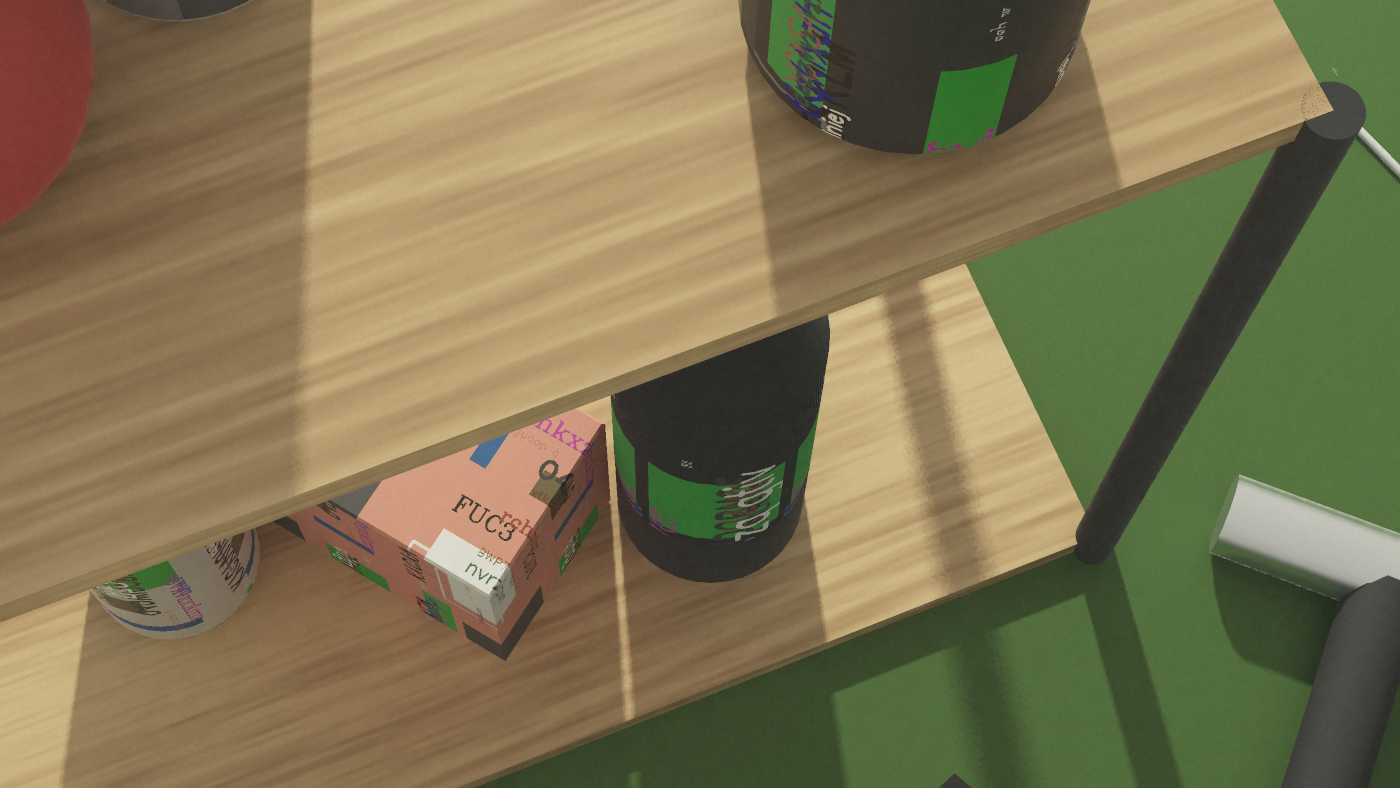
* **the spot at pixel [33, 614] depth beyond the spot at pixel [47, 88]:** 31.8 centimeters
* **the spot at pixel [920, 415] depth beyond the spot at pixel [754, 166]:** 29.7 centimeters
* **the spot at pixel [727, 654] depth beyond the spot at pixel [22, 232]:** 27.6 centimeters
* **the spot at pixel [17, 569] depth estimate:** 46.4 centimeters
* **point-to-point distance the spot at pixel [754, 166]–the spot at pixel [920, 415]:** 30.8 centimeters
* **the spot at pixel [33, 614] distance from the spot at pixel [17, 569]:** 31.4 centimeters
* **point-to-point distance the spot at pixel [727, 654]–the spot at pixel [22, 232]:** 33.2 centimeters
